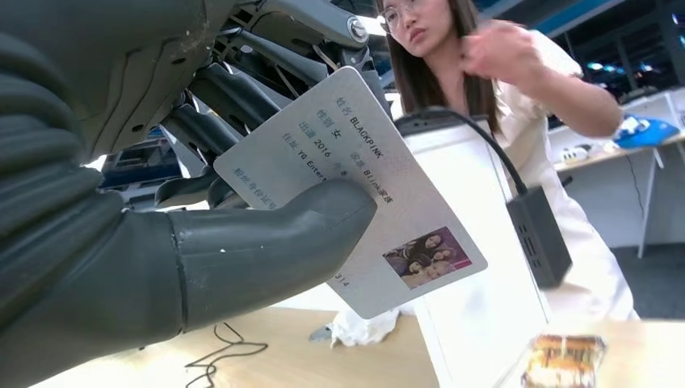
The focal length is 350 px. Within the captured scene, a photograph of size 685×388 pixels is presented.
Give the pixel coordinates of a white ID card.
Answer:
(380, 162)

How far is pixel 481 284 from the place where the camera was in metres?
0.354
